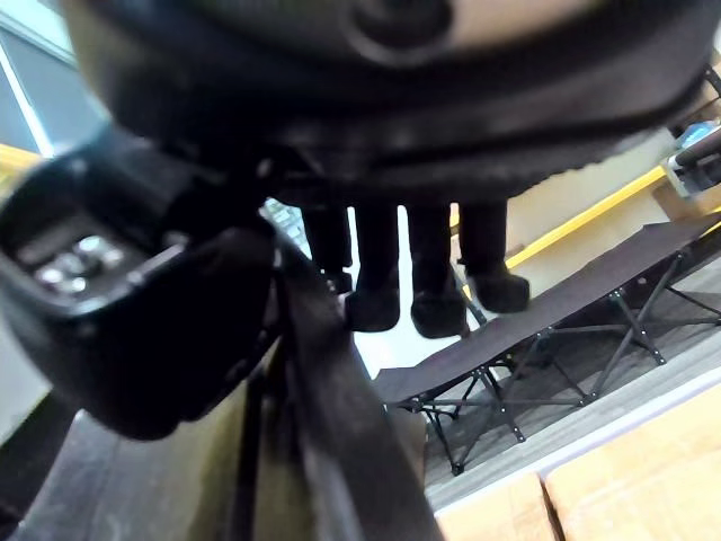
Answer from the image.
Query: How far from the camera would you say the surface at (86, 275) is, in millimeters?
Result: 55 mm.
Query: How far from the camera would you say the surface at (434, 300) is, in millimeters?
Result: 114 mm.
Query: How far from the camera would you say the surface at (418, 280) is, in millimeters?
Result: 112 mm.
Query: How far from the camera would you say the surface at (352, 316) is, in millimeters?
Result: 103 mm.
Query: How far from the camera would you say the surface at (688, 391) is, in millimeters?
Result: 349 mm.
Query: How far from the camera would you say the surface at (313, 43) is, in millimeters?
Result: 41 mm.
